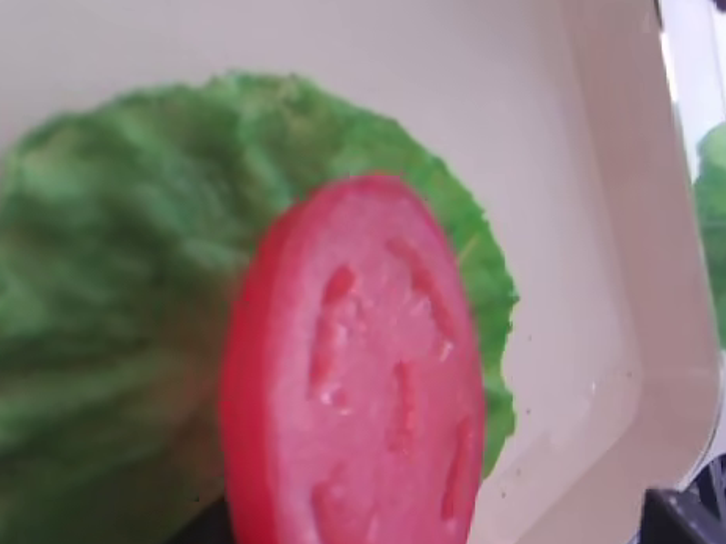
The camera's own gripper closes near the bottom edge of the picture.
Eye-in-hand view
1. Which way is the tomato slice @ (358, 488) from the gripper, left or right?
Left.
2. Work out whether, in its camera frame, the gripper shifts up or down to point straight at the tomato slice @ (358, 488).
Up.
